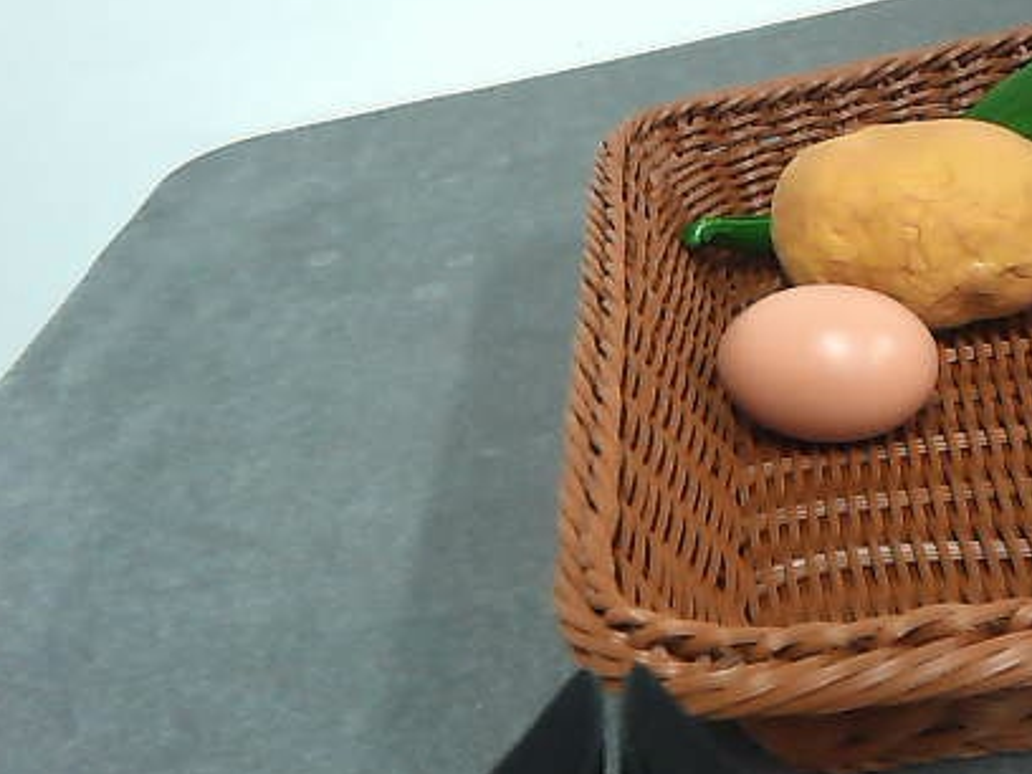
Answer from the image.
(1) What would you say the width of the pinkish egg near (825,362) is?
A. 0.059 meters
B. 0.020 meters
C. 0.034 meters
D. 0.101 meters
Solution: A.
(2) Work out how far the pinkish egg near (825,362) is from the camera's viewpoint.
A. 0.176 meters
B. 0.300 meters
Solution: B.
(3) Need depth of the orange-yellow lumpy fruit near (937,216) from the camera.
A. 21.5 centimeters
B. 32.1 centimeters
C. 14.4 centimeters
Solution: B.
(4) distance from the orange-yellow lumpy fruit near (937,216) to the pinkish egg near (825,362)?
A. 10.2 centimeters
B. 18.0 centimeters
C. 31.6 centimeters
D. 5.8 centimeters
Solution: D.
